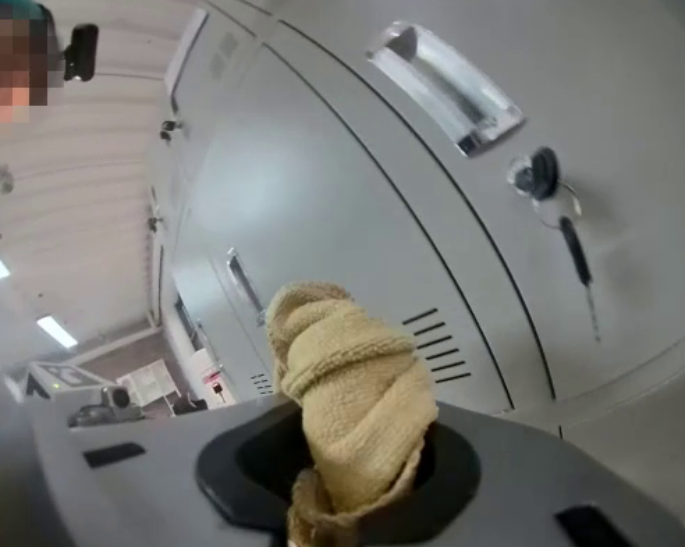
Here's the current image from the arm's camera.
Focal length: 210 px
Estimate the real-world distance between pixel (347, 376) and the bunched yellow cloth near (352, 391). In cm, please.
0.6
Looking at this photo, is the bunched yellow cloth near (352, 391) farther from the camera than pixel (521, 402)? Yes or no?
No.
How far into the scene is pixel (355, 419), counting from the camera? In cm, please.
6.7
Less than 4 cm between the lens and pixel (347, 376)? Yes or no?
No.
